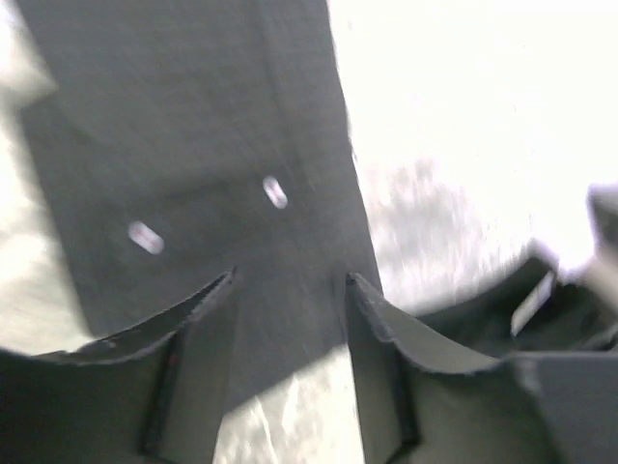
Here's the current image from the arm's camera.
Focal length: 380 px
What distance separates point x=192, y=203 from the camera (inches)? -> In this image, the depth of point x=192, y=203 is roughly 10.9 in.
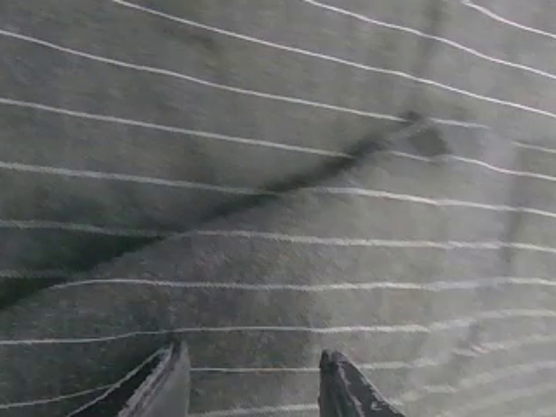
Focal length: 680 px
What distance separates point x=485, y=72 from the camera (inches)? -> In this image, the depth of point x=485, y=72 is roughly 8.5 in.
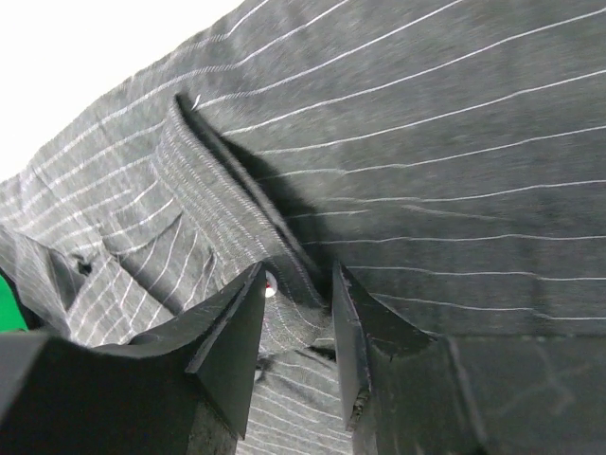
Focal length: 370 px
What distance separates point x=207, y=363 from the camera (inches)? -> In this image, the depth of point x=207, y=363 is roughly 2.9 in.
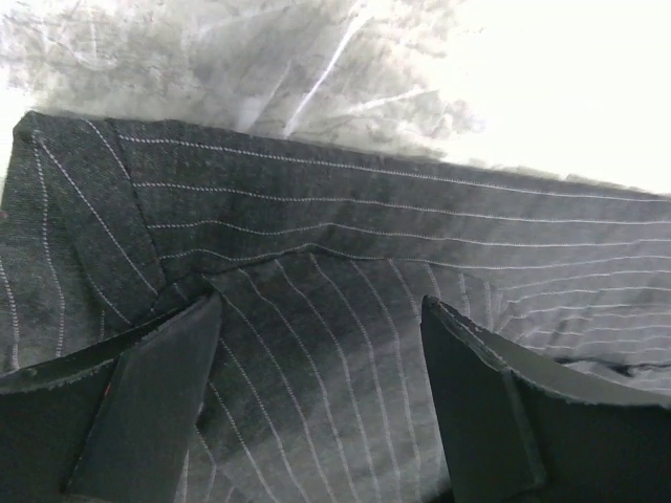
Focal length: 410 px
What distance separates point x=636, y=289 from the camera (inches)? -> In this image, the depth of point x=636, y=289 is roughly 9.9 in.
